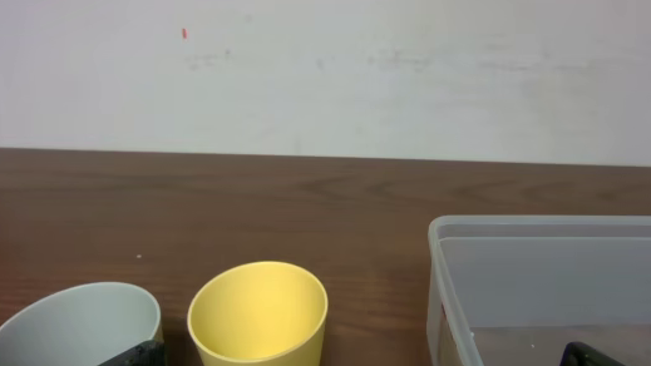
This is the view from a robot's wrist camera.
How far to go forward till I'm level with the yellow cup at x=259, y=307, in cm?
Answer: 13.6 centimetres
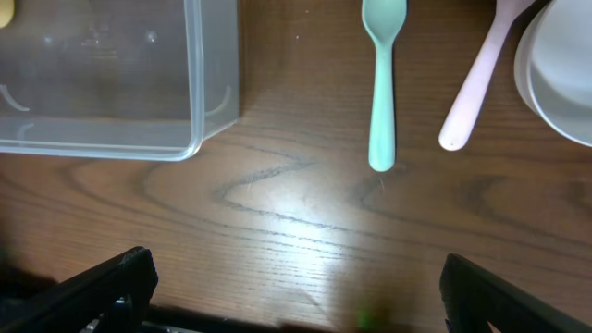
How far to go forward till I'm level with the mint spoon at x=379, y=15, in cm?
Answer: 18.2 centimetres
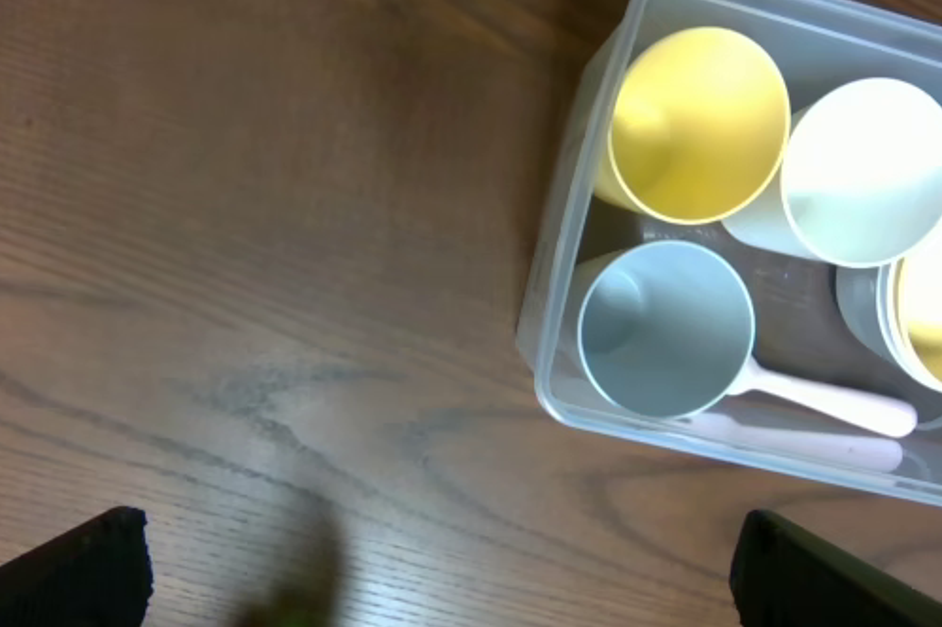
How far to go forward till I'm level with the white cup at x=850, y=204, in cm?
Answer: 19.5 centimetres
